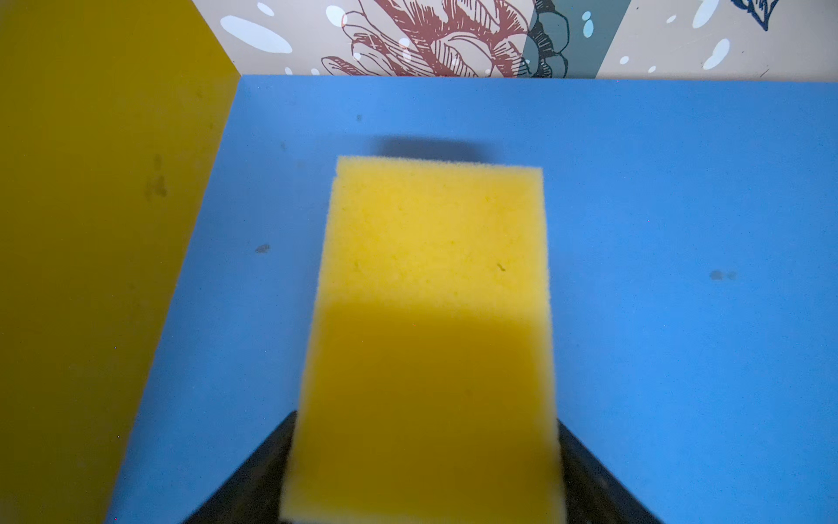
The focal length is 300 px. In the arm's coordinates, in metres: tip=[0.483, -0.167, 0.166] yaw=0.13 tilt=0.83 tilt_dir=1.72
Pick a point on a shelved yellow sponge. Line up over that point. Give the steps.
Shelved yellow sponge: at (431, 272)
Spot straight below the gripper: (414, 426)
Gap right in the image ≈ 0.005 m
Gap up in the image ≈ 0.042 m
Image right, in the arm's axes = (cos(yaw), sin(yaw)) = (cos(0.13), sin(0.13)) = (0.992, 0.130)
Image up, in the arm's axes = (-sin(yaw), cos(yaw)) = (-0.130, 0.992)
Move = gap right × image right + gap up × image up = 0.005 × (0.992, 0.130) + 0.042 × (-0.130, 0.992) = (-0.001, 0.042) m
New position = tip + move = (0.483, -0.167) + (-0.001, 0.042) = (0.482, -0.125) m
Length of the move = √((-0.001)² + 0.042²) = 0.042 m
Lined up before moving (within 0.02 m)? 0.042 ≥ 0.02, so no
